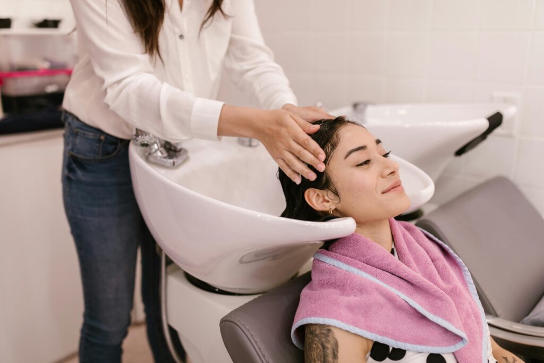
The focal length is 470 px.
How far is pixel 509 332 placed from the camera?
1136 mm

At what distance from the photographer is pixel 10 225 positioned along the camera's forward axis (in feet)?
5.91

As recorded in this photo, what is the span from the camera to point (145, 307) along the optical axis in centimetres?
162

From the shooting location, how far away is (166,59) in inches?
47.1

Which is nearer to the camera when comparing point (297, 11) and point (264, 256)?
point (264, 256)

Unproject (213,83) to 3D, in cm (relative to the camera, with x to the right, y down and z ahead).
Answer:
(-16, -27, 130)

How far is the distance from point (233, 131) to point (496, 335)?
2.61ft

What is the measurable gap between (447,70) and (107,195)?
1228 mm

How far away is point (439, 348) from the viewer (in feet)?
2.83

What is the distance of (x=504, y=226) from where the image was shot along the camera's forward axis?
4.59 feet

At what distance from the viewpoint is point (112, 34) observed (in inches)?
42.1

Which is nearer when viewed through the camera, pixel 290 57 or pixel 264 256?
pixel 264 256

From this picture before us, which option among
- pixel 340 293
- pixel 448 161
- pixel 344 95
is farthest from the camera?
pixel 344 95

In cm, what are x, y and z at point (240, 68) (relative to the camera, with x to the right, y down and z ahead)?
(-9, -33, 138)

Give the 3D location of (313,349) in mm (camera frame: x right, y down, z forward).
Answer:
(74, 296, 835)

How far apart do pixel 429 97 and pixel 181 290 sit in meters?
1.14

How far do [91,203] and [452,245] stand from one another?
971mm

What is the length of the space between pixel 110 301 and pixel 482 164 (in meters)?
1.33

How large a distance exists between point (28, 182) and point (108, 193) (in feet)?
2.42

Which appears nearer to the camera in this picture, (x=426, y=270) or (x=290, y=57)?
(x=426, y=270)

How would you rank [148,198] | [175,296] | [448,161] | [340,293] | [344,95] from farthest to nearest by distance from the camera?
[344,95], [448,161], [175,296], [148,198], [340,293]

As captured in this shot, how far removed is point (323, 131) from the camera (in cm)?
96

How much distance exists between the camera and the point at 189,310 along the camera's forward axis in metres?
1.23
